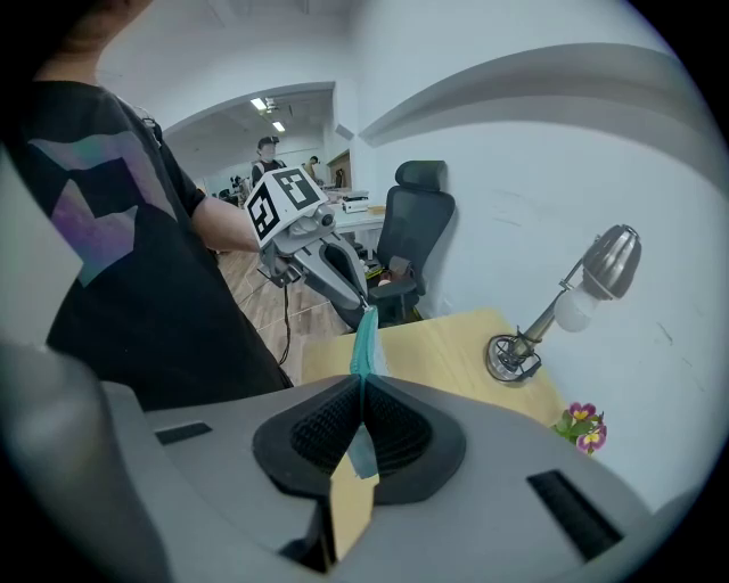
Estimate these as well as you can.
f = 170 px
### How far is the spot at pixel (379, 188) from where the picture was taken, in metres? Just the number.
1.654

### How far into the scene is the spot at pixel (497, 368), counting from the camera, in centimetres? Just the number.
32.4

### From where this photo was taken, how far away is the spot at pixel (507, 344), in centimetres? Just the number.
35.4

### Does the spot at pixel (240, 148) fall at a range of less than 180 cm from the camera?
No.

